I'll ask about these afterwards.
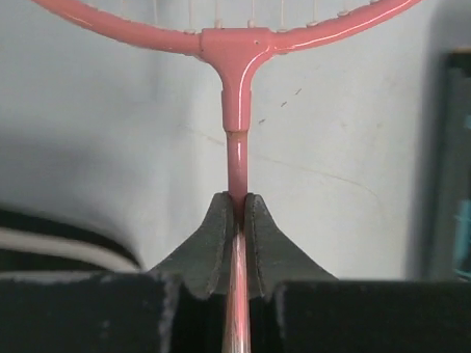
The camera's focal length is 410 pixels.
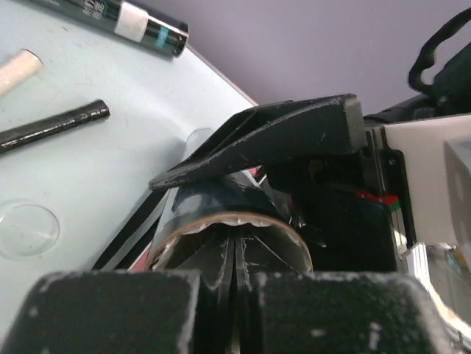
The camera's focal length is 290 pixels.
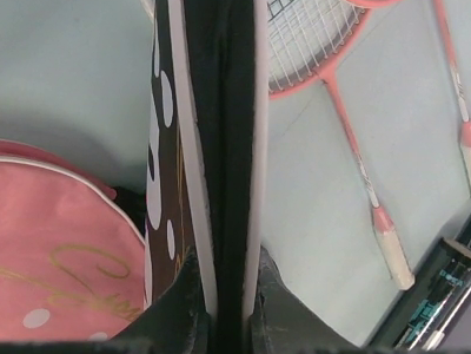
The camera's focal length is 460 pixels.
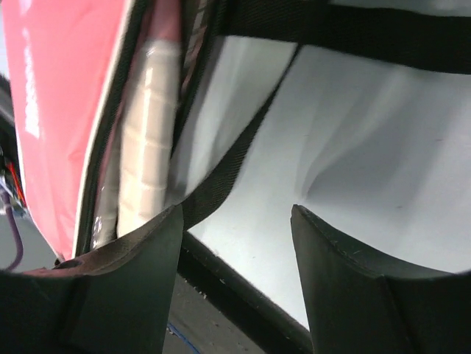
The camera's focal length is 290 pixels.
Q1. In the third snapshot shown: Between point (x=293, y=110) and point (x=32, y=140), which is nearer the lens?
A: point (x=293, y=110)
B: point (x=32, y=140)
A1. B

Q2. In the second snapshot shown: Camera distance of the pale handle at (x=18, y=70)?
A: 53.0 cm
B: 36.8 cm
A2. B

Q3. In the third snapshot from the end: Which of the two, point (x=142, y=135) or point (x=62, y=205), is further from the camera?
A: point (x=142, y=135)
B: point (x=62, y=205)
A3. A

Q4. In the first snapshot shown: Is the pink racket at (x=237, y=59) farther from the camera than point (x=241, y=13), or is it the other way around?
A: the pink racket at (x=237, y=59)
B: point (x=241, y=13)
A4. B

